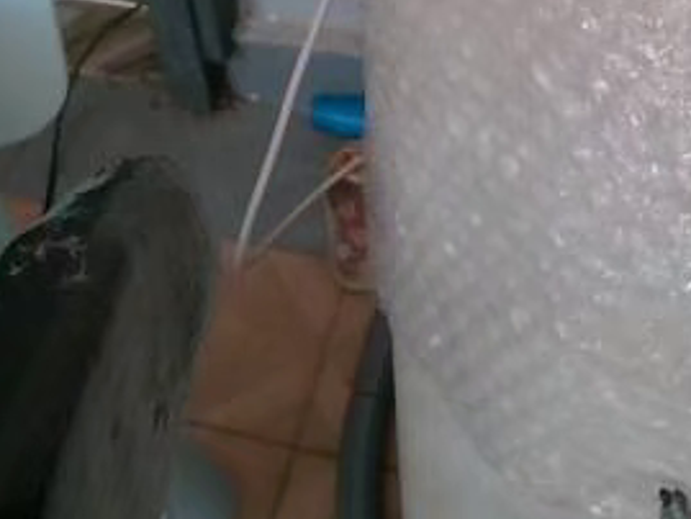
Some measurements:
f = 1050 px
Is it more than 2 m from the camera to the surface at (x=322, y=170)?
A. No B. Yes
A
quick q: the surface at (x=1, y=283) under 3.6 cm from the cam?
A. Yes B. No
B
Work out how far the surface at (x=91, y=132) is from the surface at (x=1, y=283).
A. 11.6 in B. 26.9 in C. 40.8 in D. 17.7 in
C
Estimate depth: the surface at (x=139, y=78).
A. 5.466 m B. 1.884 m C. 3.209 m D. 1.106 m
D
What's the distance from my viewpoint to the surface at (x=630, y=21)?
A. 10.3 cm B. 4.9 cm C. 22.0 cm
C
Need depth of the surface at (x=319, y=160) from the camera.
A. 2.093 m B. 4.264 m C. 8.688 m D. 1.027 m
D
